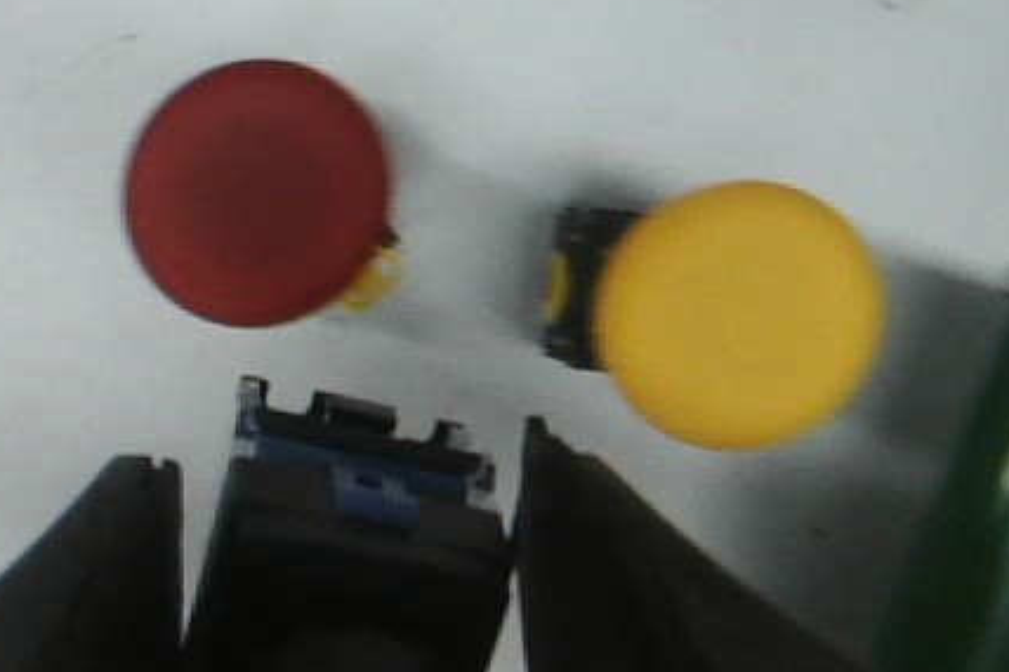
Suppose the yellow button at (x=739, y=298) gets towed away from the red-capped button at (x=258, y=185). Which side of the yellow button at (x=739, y=298) is at the front, left or right?
a. right
b. left
a
Would turning the camera right swing it away from or toward the yellow button at (x=739, y=298)?
a. away from
b. toward
b
With y measured upward from the image's bottom edge, is the y of the yellow button at (x=739, y=298) greater than the y of the red-capped button at (x=258, y=185)?
a. no
b. yes
a
